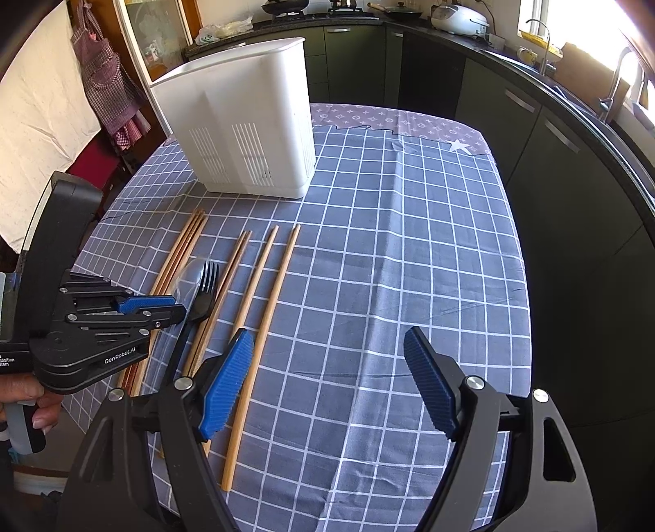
dist the surface at (x=223, y=451) to the white caddy at (x=245, y=122): 26 cm.
the surface at (x=341, y=355) distance to camera: 18 cm.
depth to the white caddy at (x=245, y=122): 18 cm.
measured depth of the surface at (x=159, y=154): 36 cm.
the surface at (x=238, y=170) to the surface at (x=341, y=355) straight line: 20 cm.
distance from camera to the surface at (x=129, y=220): 28 cm.
